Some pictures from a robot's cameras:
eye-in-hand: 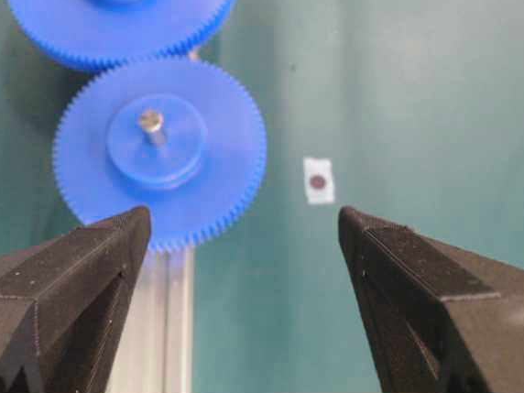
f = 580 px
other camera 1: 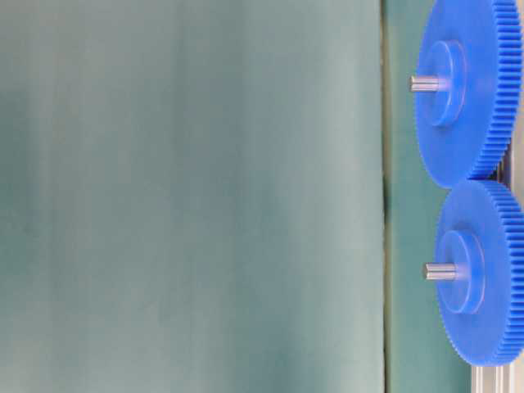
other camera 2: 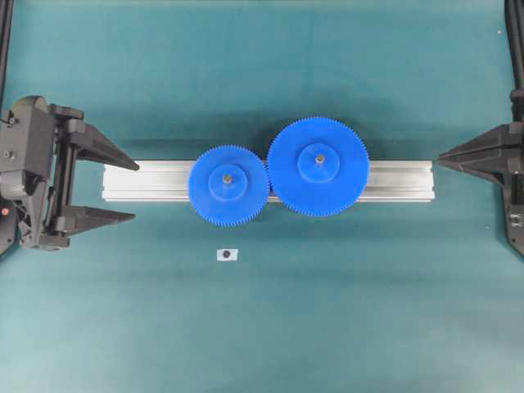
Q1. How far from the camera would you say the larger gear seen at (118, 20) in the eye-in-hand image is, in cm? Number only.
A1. 37.2

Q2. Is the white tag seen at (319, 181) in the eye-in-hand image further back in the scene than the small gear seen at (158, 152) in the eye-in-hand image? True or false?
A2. true

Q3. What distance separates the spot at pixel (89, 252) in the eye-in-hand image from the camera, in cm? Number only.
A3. 12.0

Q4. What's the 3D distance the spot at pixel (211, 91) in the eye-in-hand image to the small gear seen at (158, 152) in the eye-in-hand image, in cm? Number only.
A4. 5.2

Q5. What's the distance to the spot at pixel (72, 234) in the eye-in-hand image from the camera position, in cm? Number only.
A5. 13.2

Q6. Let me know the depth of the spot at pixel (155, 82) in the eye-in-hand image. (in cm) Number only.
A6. 35.1

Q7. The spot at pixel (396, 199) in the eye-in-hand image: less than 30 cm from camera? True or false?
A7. false

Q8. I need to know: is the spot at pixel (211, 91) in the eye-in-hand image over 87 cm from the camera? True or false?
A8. false

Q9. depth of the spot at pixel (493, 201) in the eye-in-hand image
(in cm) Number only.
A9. 37.8

